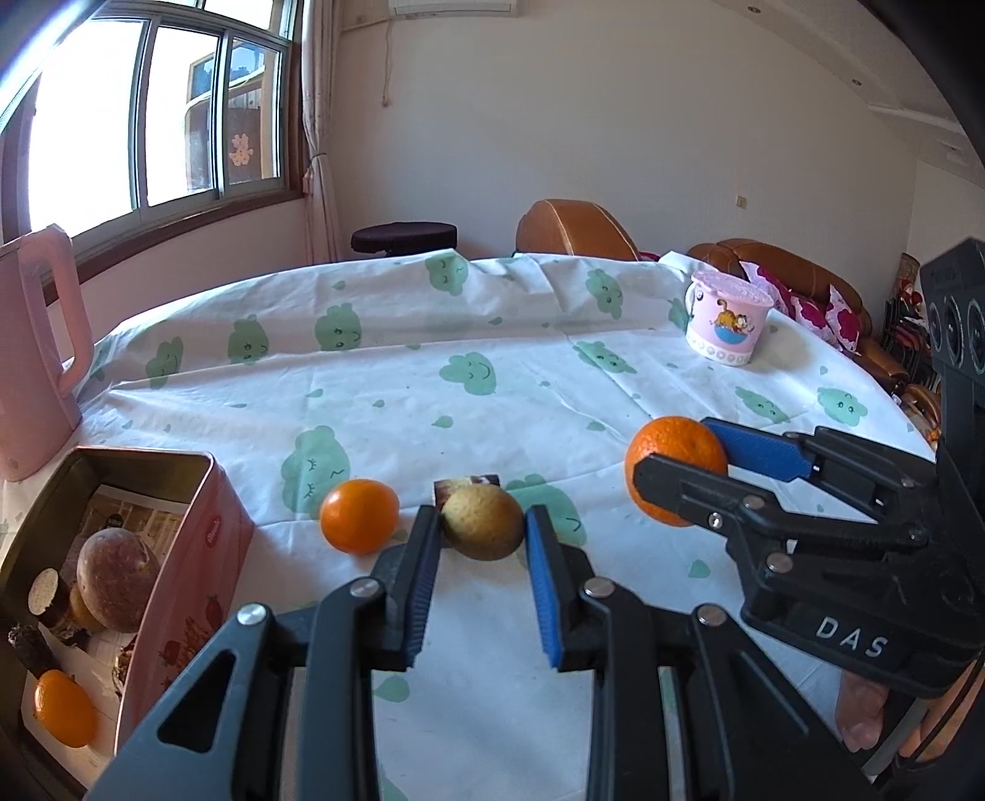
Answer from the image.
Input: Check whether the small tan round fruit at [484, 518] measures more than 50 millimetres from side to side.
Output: No
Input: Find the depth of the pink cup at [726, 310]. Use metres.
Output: 0.319 metres
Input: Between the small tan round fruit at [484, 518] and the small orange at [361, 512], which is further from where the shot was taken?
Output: The small orange
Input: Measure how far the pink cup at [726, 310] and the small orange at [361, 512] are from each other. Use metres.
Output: 0.382 metres
